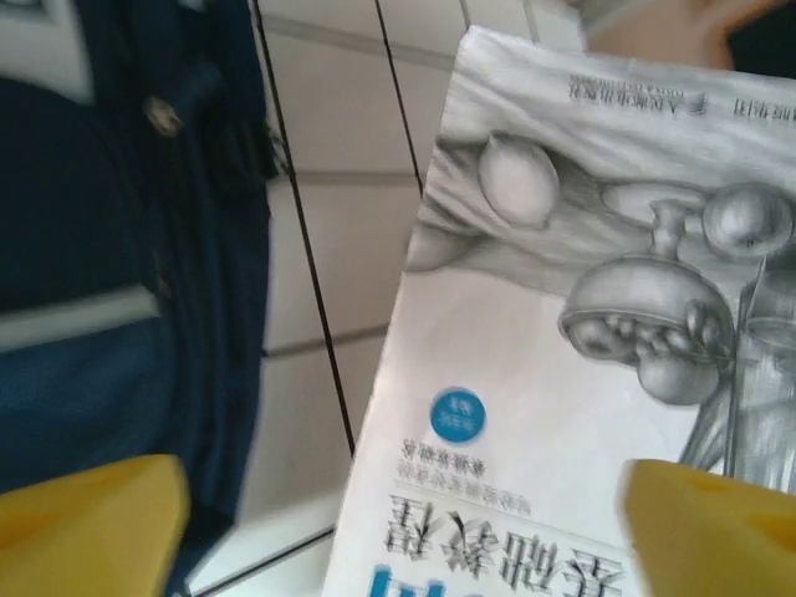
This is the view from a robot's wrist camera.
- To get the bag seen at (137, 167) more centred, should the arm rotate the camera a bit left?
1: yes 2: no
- 1: yes
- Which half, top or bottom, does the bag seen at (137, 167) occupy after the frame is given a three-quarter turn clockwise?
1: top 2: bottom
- 2: bottom
